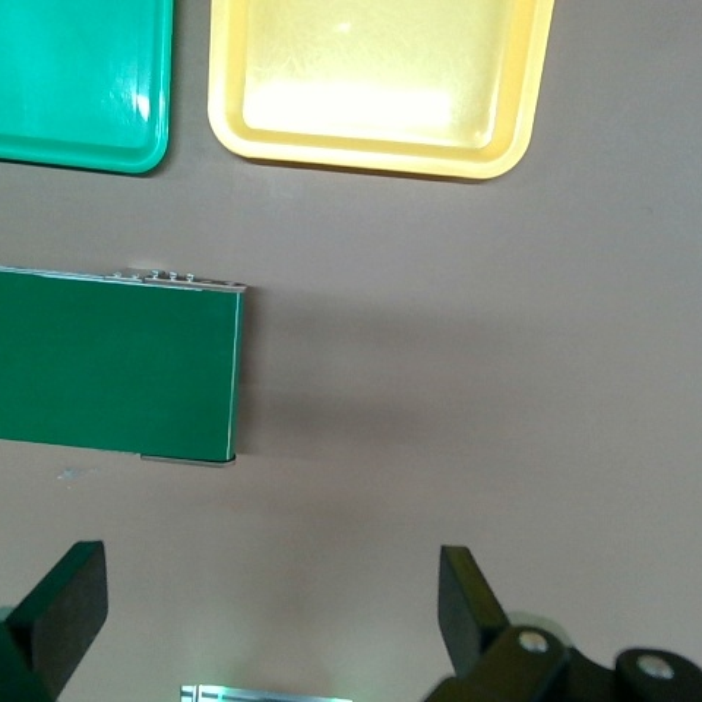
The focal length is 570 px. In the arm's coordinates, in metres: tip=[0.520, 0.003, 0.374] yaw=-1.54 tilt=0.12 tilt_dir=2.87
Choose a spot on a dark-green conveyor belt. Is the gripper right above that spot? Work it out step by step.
Dark-green conveyor belt: pixel (35, 351)
Spot straight below the gripper: (313, 326)
Gap right in the picture ~ -0.231 m
Gap up in the picture ~ -0.008 m
Picture right, in the arm's axes = (cos(yaw), sin(yaw)) = (cos(-1.54), sin(-1.54)) = (0.031, -1.000)
Picture up, in the arm's axes = (-sin(yaw), cos(yaw)) = (1.000, 0.031)
Move = gap right * picture right + gap up * picture up = -0.231 * (0.031, -1.000) + (-0.008) * (1.000, 0.031) = (-0.015, 0.231) m
Target = tip + move = (0.520, 0.003) + (-0.015, 0.231) = (0.505, 0.234) m
Distance to move = sqrt((-0.015)**2 + 0.231**2) = 0.231 m
Lined up (within 0.02 m)? 0.231 >= 0.02, so no
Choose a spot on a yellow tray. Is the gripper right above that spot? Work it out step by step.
Yellow tray: pixel (379, 66)
Spot straight below the gripper: (313, 326)
Gap right in the picture ~ 0.057 m
Gap up in the picture ~ 0.223 m
Picture right, in the arm's axes = (cos(yaw), sin(yaw)) = (cos(-1.54), sin(-1.54)) = (0.031, -1.000)
Picture up, in the arm's axes = (-sin(yaw), cos(yaw)) = (1.000, 0.031)
Move = gap right * picture right + gap up * picture up = 0.057 * (0.031, -1.000) + 0.223 * (1.000, 0.031) = (0.225, -0.050) m
Target = tip + move = (0.520, 0.003) + (0.225, -0.050) = (0.745, -0.047) m
Distance to move = sqrt(0.225**2 + (-0.050)**2) = 0.230 m
Lined up (within 0.02 m)? 0.230 >= 0.02, so no
